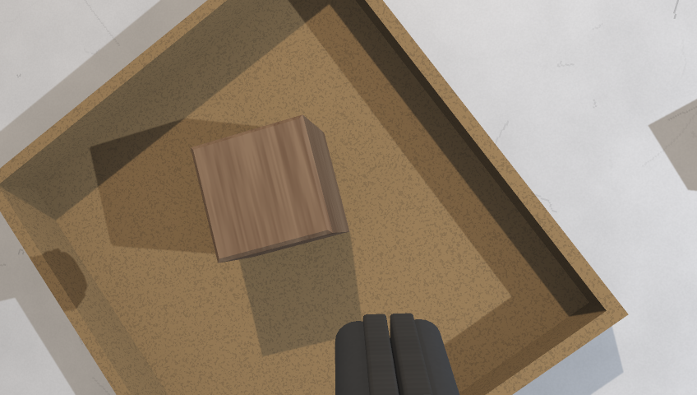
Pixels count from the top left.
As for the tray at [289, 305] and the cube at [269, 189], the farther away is the tray.
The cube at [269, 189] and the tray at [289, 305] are 6.1 cm apart.
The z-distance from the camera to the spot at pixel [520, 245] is 22.3 cm.
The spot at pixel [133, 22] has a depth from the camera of 25.4 cm.
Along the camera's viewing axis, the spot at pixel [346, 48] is 23.6 cm out.
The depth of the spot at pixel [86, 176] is 25.1 cm.
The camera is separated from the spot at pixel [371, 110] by 23.4 cm.
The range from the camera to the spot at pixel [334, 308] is 23.2 cm.
